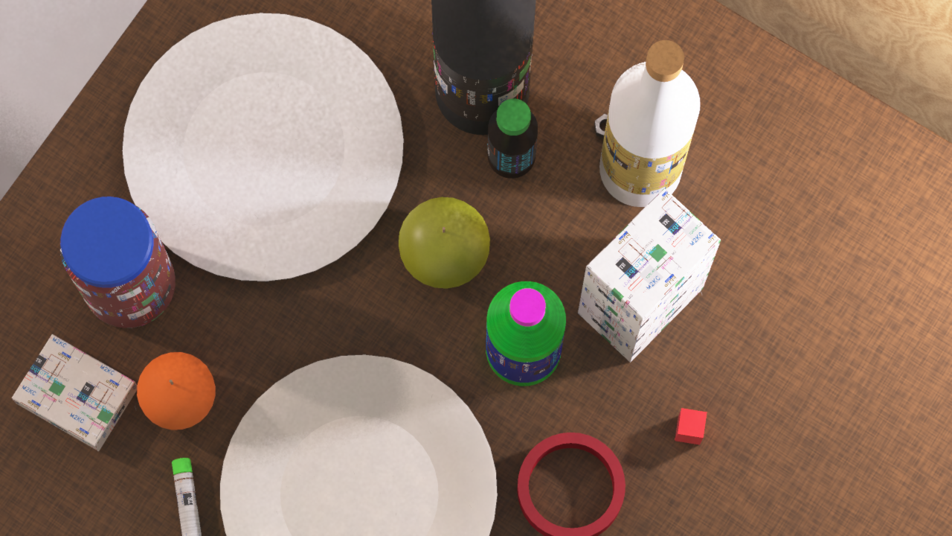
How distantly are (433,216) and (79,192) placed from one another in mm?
338

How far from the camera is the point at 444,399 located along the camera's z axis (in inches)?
86.90

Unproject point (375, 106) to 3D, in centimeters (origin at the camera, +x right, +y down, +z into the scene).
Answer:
(-9.3, -14.9, 228.5)

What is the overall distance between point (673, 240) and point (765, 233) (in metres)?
0.202

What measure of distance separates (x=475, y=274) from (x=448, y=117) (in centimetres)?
16.2

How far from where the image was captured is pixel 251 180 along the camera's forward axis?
2.275 m

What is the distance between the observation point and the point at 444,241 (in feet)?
7.174

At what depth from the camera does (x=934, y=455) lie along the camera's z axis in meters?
2.215

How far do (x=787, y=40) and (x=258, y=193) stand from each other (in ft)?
1.918

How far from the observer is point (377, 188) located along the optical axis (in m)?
2.264

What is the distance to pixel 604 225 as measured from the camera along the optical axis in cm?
226.9

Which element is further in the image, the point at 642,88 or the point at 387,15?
the point at 387,15

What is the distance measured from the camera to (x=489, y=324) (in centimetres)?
212.5

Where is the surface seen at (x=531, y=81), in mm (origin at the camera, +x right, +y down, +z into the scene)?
(52, -174, 2304)

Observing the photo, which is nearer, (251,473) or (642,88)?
(642,88)

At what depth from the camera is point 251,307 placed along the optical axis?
88.52 inches
